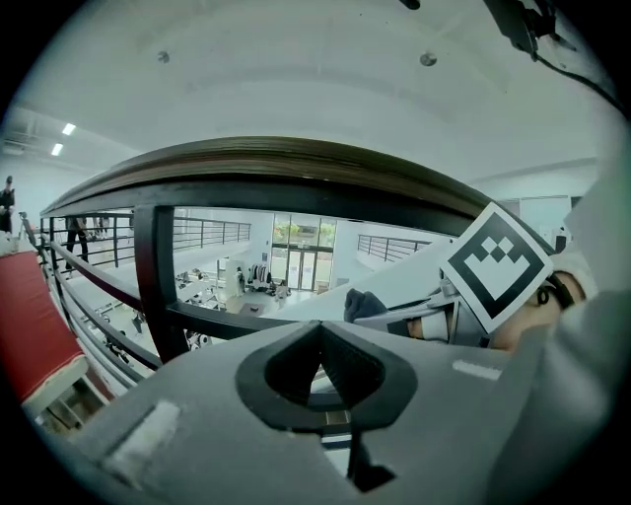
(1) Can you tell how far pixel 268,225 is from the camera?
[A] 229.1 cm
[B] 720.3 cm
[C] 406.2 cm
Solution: B
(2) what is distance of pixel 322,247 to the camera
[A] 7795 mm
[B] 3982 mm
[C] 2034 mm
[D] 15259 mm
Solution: A
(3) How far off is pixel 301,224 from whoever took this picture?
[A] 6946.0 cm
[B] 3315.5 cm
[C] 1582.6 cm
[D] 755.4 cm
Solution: D
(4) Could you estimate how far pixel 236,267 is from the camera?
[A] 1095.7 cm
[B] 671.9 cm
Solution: B
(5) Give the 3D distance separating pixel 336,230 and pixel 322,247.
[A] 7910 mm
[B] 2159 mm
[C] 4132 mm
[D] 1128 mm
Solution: D
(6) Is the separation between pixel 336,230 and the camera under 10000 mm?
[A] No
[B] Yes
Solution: B
